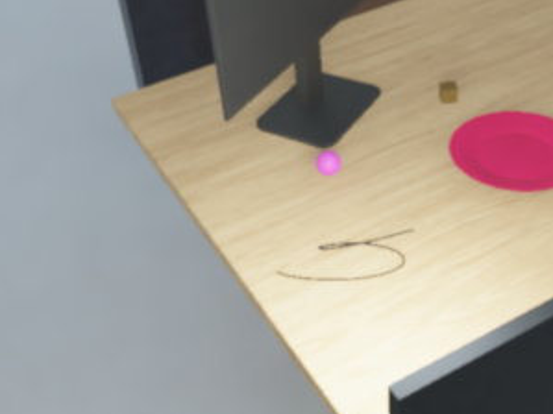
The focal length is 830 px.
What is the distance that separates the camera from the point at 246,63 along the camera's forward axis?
1303 millimetres

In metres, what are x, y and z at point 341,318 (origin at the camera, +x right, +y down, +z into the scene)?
(0.090, 0.154, 1.170)

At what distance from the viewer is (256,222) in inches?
52.80

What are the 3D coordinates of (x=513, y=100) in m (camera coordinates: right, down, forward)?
(0.444, -0.200, 1.537)

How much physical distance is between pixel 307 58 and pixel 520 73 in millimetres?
440

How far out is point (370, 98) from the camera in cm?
156.8

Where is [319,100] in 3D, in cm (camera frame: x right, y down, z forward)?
(8.2, -20.4, 157.3)

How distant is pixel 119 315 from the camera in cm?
239.5

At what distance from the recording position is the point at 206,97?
5.396 feet

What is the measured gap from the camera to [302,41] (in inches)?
56.36

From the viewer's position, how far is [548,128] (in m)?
1.440

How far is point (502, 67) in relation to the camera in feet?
5.345

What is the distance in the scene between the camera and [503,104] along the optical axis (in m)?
1.530
